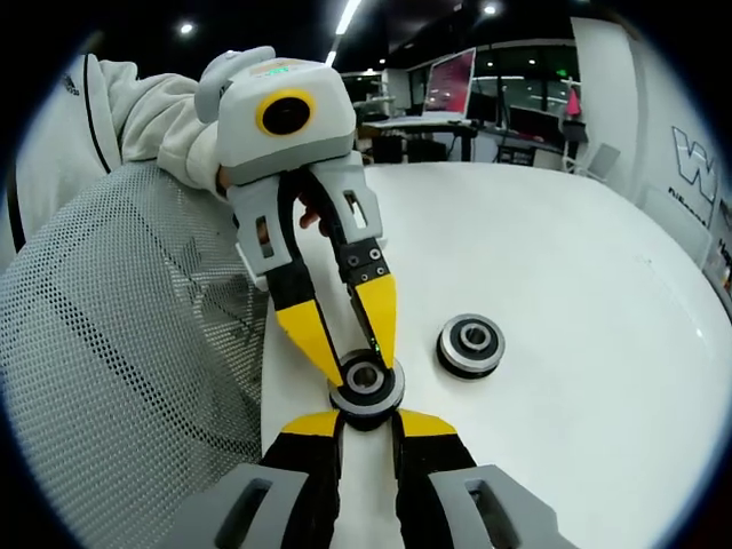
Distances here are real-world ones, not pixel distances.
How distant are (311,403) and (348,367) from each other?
0.035 meters

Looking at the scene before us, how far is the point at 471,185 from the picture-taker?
0.395m

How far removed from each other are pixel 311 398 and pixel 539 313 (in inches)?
7.35

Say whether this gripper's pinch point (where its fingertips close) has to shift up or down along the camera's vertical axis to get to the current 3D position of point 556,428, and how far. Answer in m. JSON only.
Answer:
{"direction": "down", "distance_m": 0.024}

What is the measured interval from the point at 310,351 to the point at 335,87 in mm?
131

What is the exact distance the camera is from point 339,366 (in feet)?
0.397

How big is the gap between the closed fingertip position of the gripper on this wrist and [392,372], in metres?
0.020

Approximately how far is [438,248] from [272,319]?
17.5cm

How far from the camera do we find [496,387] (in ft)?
0.422

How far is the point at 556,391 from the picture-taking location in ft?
0.380

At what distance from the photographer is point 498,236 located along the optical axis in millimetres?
257

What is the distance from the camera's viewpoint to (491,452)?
0.099 metres

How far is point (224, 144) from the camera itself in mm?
88

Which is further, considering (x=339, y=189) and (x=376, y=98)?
(x=376, y=98)

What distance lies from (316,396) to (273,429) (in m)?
0.035

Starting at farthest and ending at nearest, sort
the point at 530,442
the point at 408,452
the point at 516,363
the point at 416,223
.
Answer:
the point at 416,223 > the point at 516,363 > the point at 530,442 > the point at 408,452

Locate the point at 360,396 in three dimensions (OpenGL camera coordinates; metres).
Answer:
(-0.004, -0.055, -0.117)

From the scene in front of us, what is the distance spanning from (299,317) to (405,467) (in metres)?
0.081

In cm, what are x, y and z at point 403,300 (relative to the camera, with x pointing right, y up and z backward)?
(2.7, -0.8, -19.2)

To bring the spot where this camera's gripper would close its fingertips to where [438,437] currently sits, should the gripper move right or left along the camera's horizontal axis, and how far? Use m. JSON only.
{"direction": "right", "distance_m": 0.022}

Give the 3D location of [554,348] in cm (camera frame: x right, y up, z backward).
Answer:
(14.0, -4.4, -14.1)

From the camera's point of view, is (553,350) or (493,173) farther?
(493,173)

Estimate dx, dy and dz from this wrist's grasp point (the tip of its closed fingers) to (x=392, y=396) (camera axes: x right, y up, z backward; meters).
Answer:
(0.008, 0.007, 0.009)

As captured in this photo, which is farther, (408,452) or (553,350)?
(553,350)

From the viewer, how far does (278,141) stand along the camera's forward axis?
9.9 centimetres

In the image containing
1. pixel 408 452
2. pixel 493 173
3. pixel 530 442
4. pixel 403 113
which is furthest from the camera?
pixel 403 113

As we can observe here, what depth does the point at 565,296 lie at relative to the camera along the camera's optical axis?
0.580 ft
